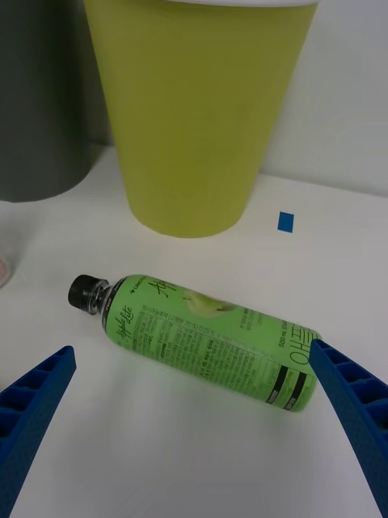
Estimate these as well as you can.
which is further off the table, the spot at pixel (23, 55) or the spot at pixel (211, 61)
The spot at pixel (211, 61).
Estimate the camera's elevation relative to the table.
26.6 centimetres.
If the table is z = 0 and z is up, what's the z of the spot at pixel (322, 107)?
10.9 centimetres.
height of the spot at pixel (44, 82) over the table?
13.8 centimetres.
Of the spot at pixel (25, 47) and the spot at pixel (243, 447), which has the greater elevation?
The spot at pixel (25, 47).
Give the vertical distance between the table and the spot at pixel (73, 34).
17.0 centimetres.
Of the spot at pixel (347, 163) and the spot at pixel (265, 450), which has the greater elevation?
The spot at pixel (347, 163).
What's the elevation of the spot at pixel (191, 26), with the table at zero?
21.5 centimetres.
